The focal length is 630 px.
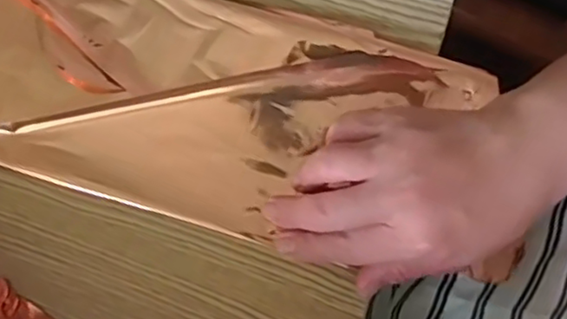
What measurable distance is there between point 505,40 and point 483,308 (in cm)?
46.5

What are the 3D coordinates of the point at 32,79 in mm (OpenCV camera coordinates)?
(-148, -47, 360)

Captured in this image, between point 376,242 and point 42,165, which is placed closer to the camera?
point 376,242

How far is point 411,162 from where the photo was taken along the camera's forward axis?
30.5cm

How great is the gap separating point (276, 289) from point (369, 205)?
80 mm

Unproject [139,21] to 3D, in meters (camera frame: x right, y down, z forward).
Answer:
(-0.087, -0.083, 0.369)

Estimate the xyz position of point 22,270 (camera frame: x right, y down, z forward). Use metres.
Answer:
(-0.145, 0.061, 0.348)

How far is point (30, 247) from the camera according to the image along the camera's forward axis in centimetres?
35.1

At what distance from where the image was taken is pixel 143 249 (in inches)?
13.87

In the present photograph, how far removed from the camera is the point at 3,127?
354 mm

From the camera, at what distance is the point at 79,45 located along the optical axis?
364 millimetres

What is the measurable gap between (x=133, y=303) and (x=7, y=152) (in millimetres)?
112

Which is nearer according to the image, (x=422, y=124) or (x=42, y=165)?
(x=422, y=124)

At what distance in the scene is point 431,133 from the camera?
30.9cm

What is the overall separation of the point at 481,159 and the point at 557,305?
83mm

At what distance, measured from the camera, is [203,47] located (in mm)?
370

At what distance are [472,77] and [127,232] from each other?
0.715ft

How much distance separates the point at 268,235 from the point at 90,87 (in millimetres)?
134

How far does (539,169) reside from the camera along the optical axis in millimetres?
304

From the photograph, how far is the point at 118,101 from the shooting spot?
361 millimetres
